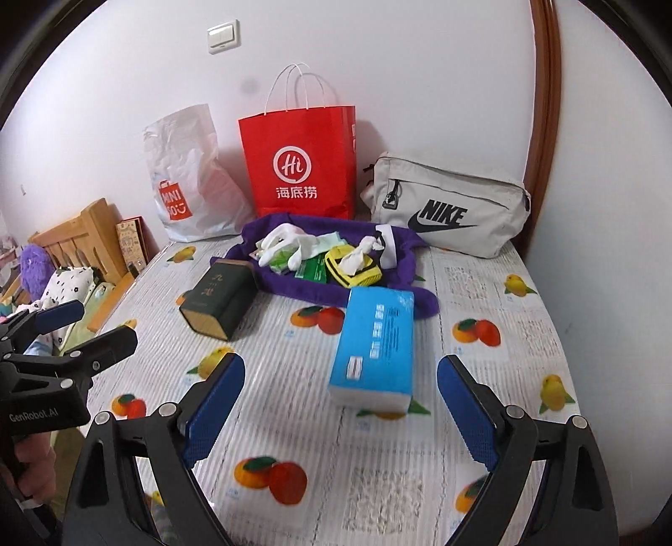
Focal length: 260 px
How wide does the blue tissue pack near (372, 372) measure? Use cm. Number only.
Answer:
8
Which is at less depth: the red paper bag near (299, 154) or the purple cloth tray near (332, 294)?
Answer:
purple cloth tray
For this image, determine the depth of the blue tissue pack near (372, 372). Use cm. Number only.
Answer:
26
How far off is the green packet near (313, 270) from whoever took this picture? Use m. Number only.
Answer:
0.45
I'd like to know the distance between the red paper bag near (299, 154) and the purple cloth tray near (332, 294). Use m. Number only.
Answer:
0.30
